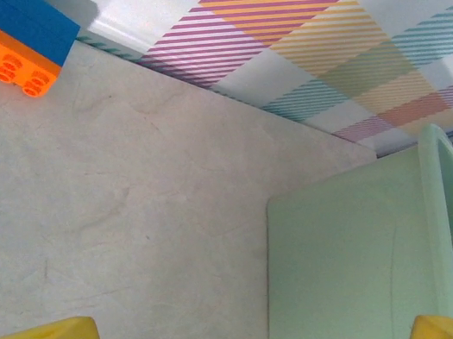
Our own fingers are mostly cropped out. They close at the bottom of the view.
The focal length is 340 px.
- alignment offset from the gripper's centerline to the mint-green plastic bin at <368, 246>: right 102 mm and down 88 mm
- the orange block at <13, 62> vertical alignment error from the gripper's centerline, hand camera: up 62 mm
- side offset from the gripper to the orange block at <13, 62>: left 146 mm
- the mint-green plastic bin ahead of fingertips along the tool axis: 180 mm
